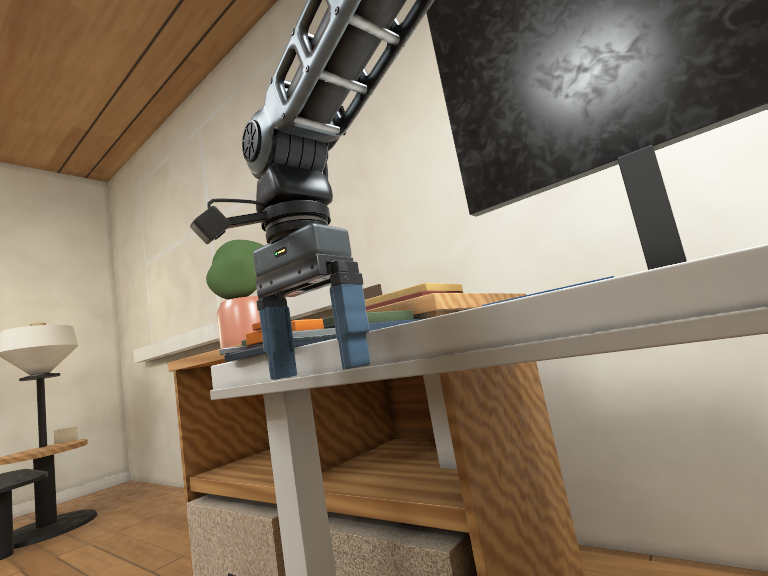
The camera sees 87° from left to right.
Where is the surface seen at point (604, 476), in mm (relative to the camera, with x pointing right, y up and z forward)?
(669, -572, 1232)

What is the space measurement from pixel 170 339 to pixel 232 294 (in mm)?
1847

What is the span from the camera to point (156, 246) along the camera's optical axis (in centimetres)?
317.4

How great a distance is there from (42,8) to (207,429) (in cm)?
234.5

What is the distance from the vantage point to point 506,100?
0.791m

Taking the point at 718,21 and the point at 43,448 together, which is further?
the point at 43,448

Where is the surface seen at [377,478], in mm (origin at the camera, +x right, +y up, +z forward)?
(-15, -430, 915)

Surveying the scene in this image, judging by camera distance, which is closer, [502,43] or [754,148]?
[502,43]

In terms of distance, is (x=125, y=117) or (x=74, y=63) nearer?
(x=74, y=63)

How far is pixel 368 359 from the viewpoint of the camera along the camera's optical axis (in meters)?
0.366

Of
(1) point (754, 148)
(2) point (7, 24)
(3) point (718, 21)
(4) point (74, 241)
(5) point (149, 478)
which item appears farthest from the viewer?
(4) point (74, 241)

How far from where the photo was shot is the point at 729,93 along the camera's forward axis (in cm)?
58.5

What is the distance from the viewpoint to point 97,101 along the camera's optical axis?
2785mm

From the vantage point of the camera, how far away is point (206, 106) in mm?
2727

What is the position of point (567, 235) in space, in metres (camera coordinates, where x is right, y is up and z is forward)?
(0.590, 0.169, 1.306)

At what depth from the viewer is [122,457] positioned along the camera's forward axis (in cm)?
343.4

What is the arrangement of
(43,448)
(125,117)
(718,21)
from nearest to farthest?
(718,21) → (43,448) → (125,117)

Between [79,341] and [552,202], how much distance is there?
3.784m

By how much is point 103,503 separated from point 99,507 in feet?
0.312

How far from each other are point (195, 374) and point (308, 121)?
3.922 feet

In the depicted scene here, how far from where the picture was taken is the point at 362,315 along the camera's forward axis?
369 millimetres

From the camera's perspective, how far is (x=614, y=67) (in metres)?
0.676

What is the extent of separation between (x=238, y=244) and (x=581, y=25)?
1.095 m
